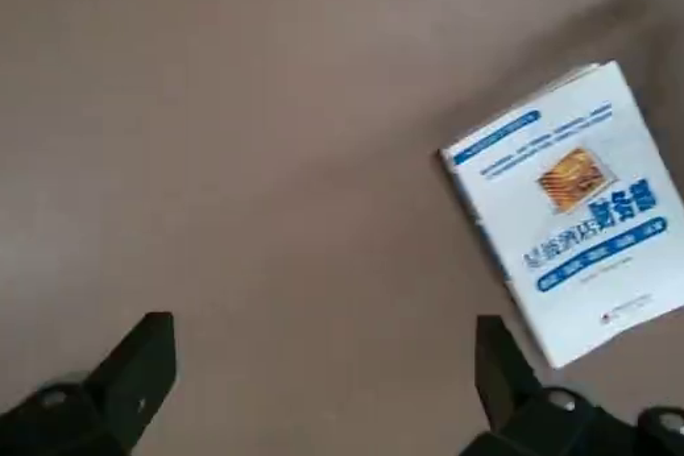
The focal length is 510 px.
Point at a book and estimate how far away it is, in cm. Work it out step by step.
Position in the image: (566, 185)
Edge pixels: (524, 100), (637, 325)
Size in pixels = sqrt((637 - 524)^2 + (325 - 100)^2) = 252 px
Actual size ≈ 24.0 cm
Distance = focal length * actual size / size in pixels = 510 * 24.0 / 252 = 48.6 cm
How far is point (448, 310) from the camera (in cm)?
46.7
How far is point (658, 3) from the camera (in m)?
0.513
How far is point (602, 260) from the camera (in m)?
0.469
